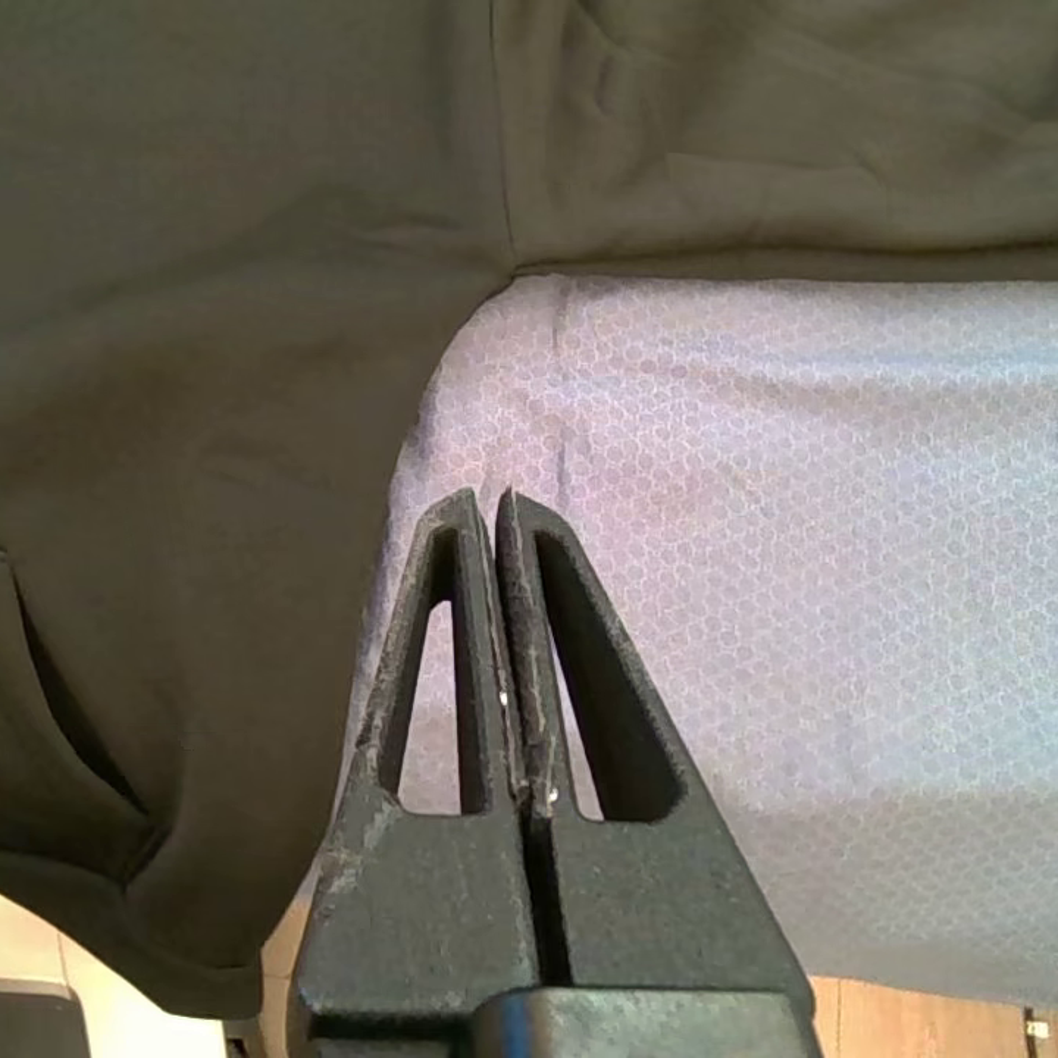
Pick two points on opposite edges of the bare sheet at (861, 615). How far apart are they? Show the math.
True size ≈ 24.6 cm
Opposite edges: (861, 288), (861, 976)
Apparent size = 976 - 288 = 688 px
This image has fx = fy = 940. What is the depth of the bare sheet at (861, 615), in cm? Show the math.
Distance from the camera = focal length × true size / apparent size = 940 × 24.6 / 688 = 33.6 cm
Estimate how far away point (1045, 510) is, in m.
0.324
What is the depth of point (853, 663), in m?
0.315
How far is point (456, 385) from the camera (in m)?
0.336
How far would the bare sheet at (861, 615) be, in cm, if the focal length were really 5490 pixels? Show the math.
Distance from the camera = focal length × true size / apparent size = 5490 × 24.6 / 688 = 196.3 cm
